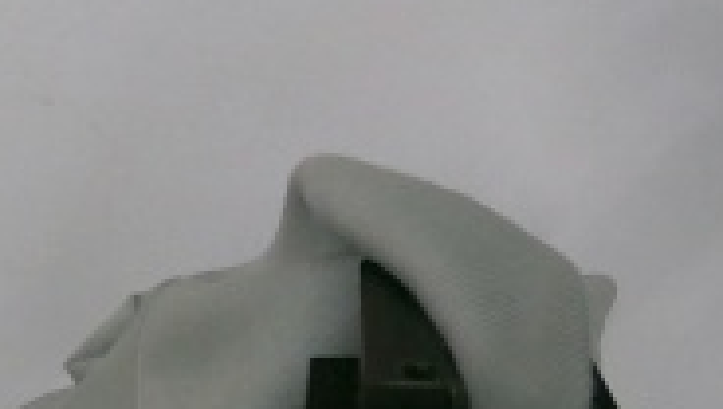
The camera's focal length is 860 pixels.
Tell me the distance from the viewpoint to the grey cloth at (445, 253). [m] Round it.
0.09 meters
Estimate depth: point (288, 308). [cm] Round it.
13 centimeters
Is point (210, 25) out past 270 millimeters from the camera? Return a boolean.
True
